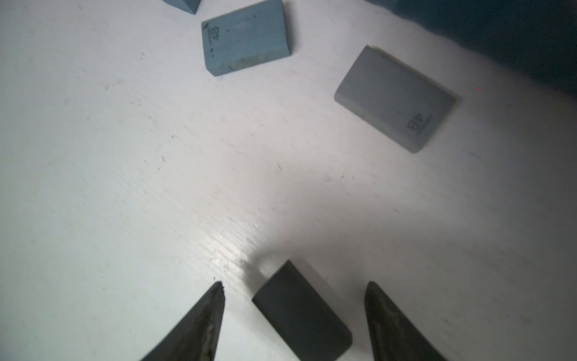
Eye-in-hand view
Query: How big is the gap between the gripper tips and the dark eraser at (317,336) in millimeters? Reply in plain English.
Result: Distance from the fingertips to the dark eraser at (317,336): 21 mm.
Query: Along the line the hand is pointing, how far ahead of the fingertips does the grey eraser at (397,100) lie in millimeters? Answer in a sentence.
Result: Moving straight along its axis, the tool tip reaches the level of the grey eraser at (397,100) after 29 mm.
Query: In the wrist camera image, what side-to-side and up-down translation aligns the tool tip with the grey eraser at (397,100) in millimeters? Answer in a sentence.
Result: Lining up the fingers on the grey eraser at (397,100) means moving them 45 mm to the right and 77 mm up.
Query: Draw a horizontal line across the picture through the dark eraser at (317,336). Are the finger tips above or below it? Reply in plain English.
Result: In the picture, the finger tips are above the dark eraser at (317,336).
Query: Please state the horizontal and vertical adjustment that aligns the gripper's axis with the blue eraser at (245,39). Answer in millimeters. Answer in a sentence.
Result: To aim the arm at the blue eraser at (245,39), jog it 23 mm to the left and 101 mm up.
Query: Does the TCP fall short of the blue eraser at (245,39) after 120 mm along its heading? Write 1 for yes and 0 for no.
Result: 0
